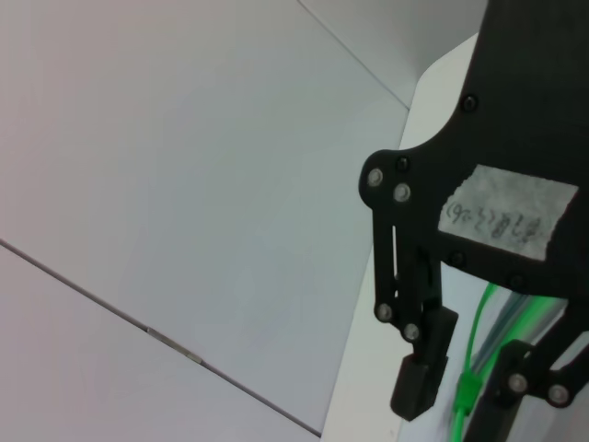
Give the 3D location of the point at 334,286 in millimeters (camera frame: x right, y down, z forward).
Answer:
(42, 58, 512)

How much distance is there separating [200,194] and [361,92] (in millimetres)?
281

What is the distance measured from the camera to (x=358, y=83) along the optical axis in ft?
2.126

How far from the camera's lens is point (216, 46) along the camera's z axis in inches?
20.30

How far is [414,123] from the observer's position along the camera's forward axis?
2.192 feet

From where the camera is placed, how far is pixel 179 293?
16.09 inches

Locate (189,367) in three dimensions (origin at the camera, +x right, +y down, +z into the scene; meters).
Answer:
(-0.070, 0.101, 0.395)

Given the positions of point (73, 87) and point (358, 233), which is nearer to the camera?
point (73, 87)

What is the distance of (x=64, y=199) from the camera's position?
0.376 meters

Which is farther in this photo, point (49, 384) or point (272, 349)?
point (272, 349)

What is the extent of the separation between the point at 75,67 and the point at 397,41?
0.417 metres

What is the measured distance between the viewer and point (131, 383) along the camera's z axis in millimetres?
365

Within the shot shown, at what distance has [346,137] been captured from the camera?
59.8 centimetres

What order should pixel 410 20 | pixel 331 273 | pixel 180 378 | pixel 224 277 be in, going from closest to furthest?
pixel 180 378 → pixel 224 277 → pixel 331 273 → pixel 410 20

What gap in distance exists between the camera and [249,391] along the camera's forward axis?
0.420m

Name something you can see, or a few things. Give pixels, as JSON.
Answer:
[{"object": "green document bag", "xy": [520, 308]}, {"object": "small green slider", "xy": [467, 392]}]

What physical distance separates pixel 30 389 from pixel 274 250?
0.218 meters

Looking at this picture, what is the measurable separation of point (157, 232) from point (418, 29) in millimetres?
446
